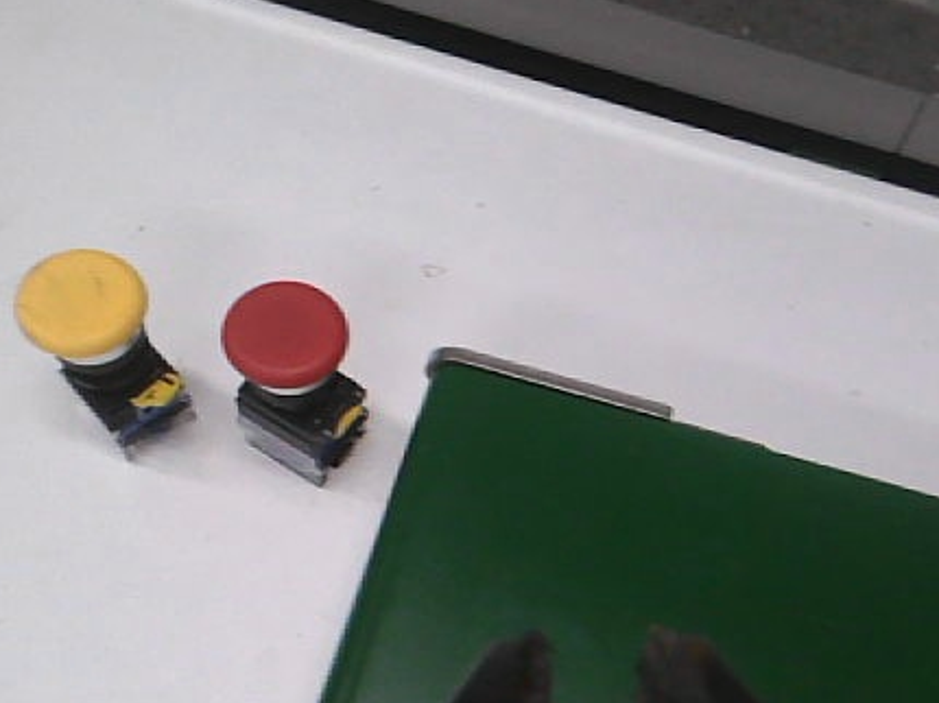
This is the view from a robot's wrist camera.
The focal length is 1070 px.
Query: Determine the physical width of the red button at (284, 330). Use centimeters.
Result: Close to 3.7 cm.
